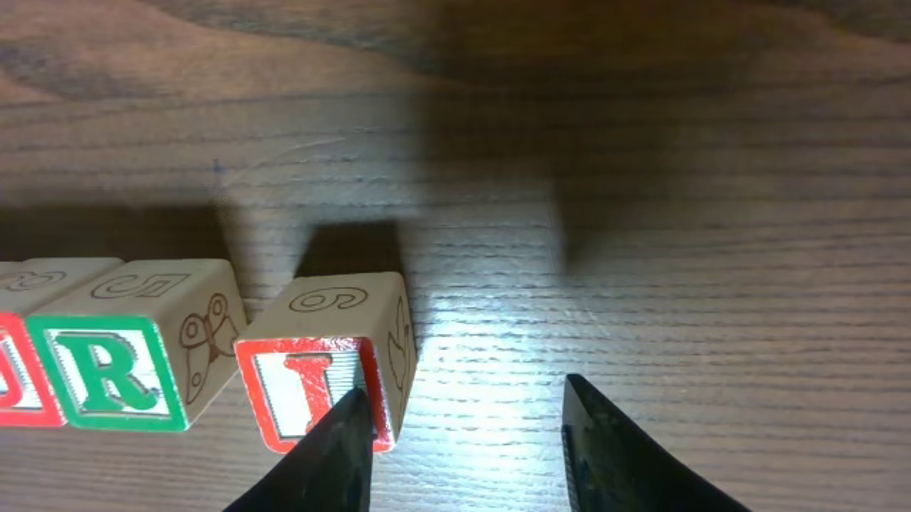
**Question:** Aligning with the cube @ (134, 336). Lateral correction? Vertical correction, in centimeters? Just the number. Use signs: + is right and down.
**Answer:** [-6.5, -1.6]

